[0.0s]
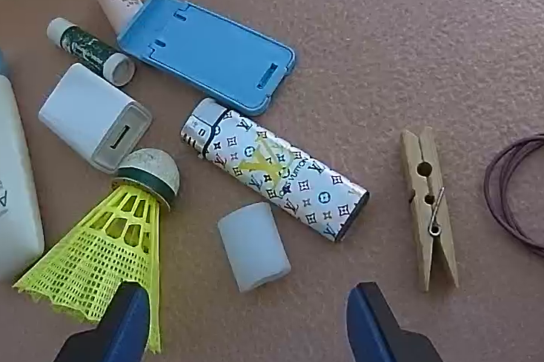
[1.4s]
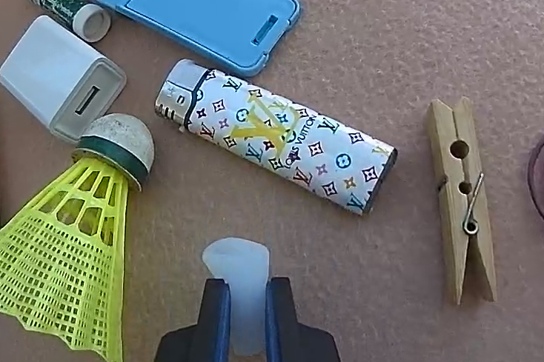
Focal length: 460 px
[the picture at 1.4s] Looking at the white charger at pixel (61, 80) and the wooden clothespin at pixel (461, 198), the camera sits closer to the wooden clothespin.
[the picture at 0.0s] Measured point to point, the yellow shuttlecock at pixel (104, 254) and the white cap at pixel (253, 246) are 2 in apart.
